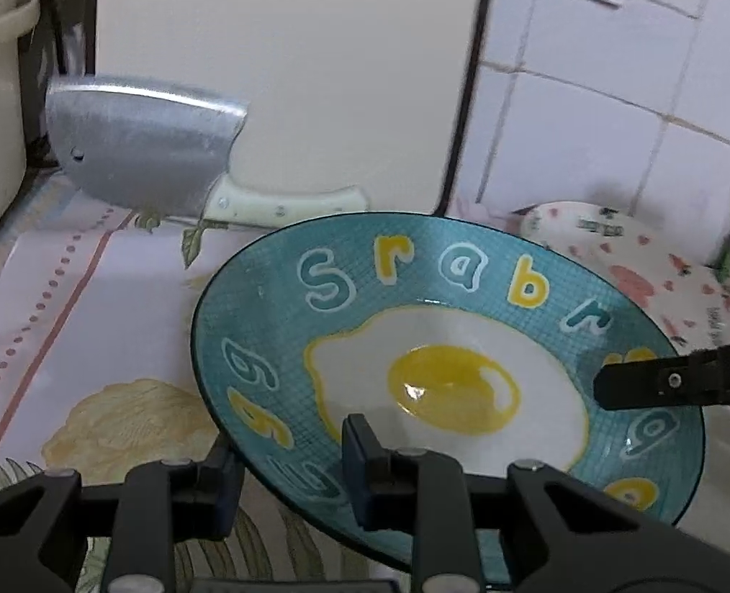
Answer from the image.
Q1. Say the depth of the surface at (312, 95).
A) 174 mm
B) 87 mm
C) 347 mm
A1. C

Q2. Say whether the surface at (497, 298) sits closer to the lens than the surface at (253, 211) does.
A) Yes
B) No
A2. A

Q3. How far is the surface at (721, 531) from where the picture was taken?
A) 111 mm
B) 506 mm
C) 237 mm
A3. C

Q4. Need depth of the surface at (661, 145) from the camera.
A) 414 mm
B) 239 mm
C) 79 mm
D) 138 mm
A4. A

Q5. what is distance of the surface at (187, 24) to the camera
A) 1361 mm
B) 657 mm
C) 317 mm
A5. C

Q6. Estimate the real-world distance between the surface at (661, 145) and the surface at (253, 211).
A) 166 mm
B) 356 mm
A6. B

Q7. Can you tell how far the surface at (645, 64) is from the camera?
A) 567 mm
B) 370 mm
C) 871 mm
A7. B

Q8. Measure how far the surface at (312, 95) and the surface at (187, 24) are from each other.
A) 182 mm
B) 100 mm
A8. B

